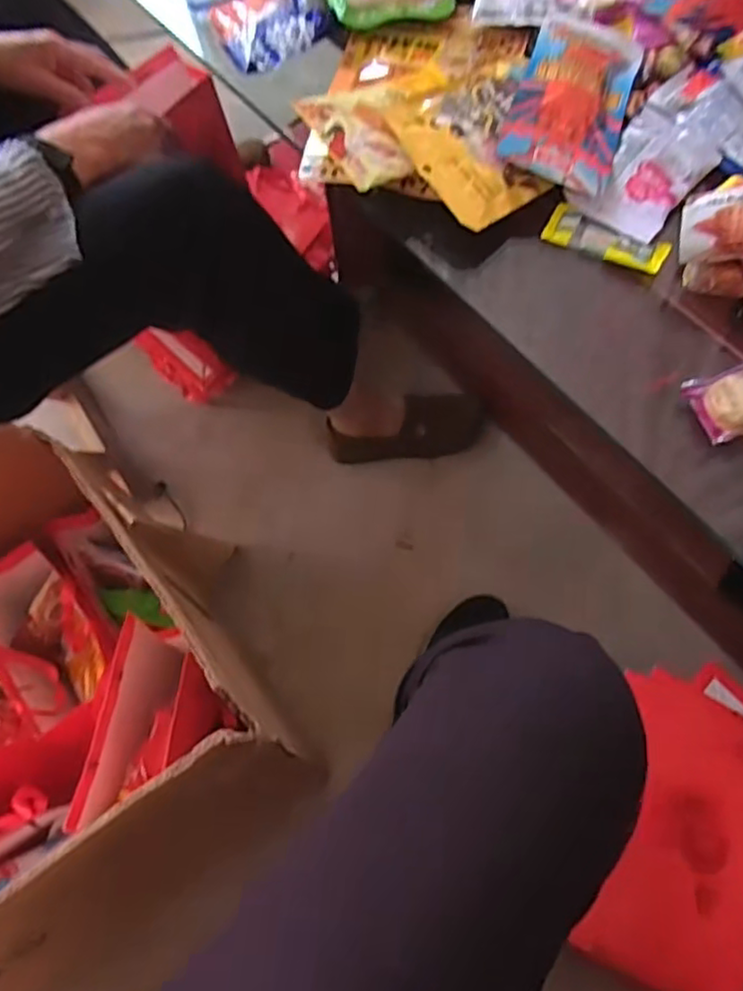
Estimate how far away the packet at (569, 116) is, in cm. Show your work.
Edges: (605, 27), (544, 179)
Physical span ≈ 14.6 cm
Apparent span = √((605 - 544)² + (179 - 27)²) = 164 px
Focal length ≈ 660 px
Depth = focal length · physical span / apparent span = 660 · 14.6 / 164 = 58.8 cm
